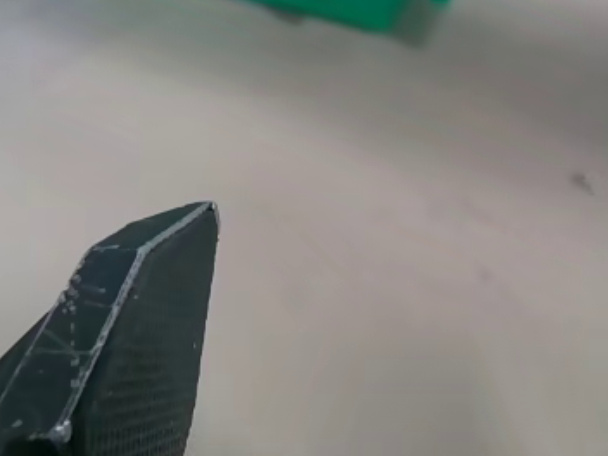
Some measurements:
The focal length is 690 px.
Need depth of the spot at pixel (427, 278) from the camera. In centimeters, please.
I'd estimate 17.9 centimeters.
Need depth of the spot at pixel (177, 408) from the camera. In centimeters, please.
I'd estimate 8.3 centimeters.
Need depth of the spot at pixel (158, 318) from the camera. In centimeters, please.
I'd estimate 7.8 centimeters.
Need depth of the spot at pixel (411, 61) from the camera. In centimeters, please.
I'd estimate 25.4 centimeters.
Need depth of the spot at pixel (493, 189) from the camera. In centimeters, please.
I'd estimate 20.4 centimeters.
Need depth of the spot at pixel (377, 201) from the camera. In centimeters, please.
I'd estimate 20.1 centimeters.
